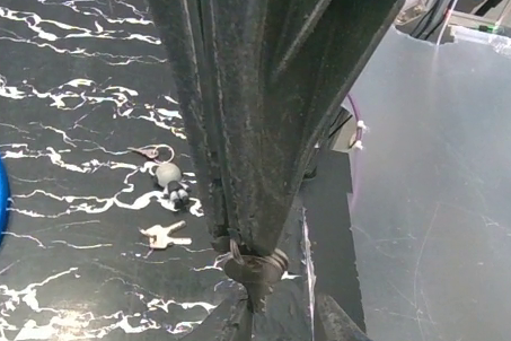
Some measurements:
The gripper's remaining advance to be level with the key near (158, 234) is 24.0 centimeters.
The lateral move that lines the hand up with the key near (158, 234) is 12.8 centimeters to the left.
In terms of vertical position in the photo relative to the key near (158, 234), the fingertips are further down.
